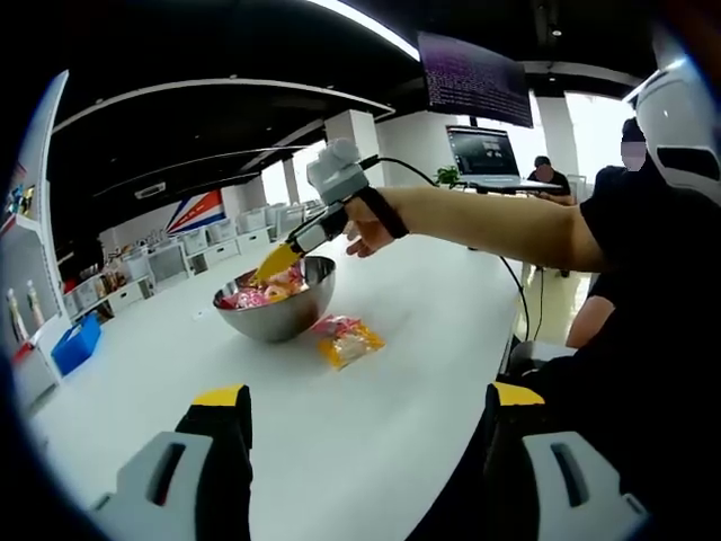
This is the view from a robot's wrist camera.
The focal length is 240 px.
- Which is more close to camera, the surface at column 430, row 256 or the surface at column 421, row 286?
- the surface at column 421, row 286
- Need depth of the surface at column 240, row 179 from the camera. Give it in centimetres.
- 591.0 cm
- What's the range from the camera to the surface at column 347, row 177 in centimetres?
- 27.2 cm
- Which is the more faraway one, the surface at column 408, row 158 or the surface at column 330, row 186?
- the surface at column 408, row 158
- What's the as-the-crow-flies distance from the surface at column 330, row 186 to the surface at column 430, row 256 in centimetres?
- 38.6 cm
